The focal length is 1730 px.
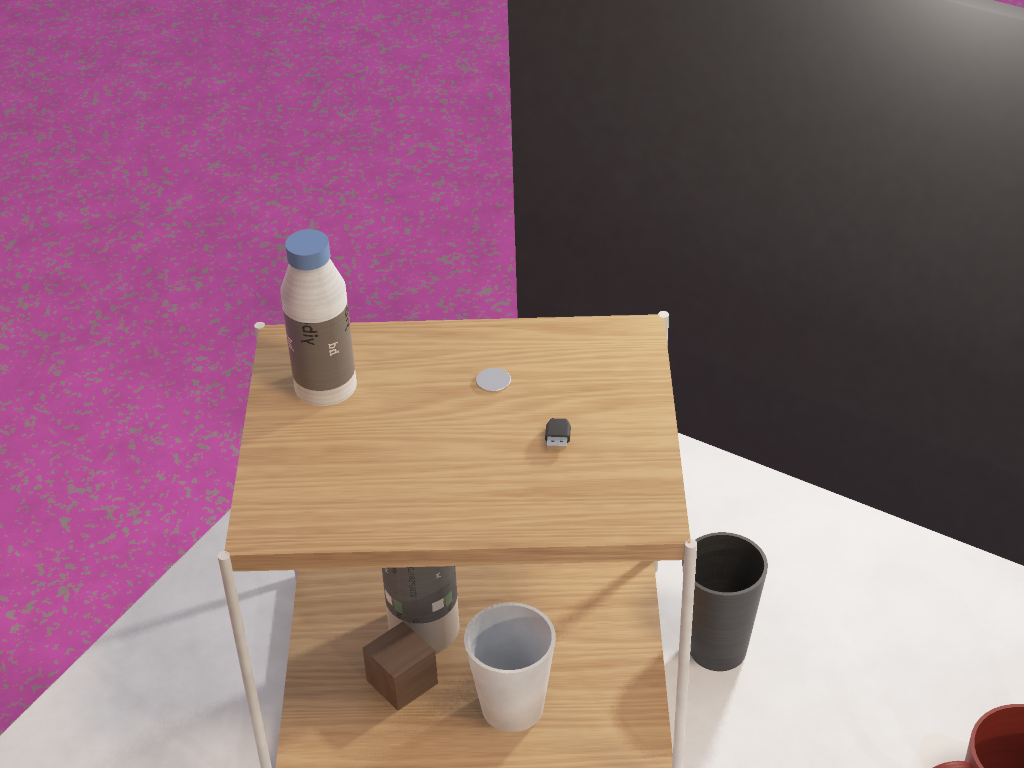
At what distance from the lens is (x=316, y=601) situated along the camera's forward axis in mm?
1491

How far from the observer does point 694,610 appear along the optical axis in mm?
1399

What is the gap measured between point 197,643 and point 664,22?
0.730 meters

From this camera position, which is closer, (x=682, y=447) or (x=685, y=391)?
(x=682, y=447)

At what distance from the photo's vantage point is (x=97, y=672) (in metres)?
1.459

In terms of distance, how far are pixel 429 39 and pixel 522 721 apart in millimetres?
2377

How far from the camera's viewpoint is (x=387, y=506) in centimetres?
118.9

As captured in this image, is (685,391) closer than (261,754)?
No

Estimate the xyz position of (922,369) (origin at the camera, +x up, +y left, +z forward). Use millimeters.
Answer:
(15, -414, 1743)

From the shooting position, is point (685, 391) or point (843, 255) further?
point (685, 391)

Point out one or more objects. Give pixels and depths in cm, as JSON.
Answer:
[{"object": "bottle", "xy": [317, 322], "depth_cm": 121.6}, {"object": "block", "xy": [400, 665], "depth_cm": 138.2}]

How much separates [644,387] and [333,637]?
37.6 centimetres

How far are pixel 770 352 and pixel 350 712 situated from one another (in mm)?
671

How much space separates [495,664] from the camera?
4.584ft

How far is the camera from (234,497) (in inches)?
47.22

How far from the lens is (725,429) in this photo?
194.9 cm

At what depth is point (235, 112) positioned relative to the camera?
10.975ft

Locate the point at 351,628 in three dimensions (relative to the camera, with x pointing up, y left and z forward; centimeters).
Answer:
(-20.8, 13.6, 146.7)
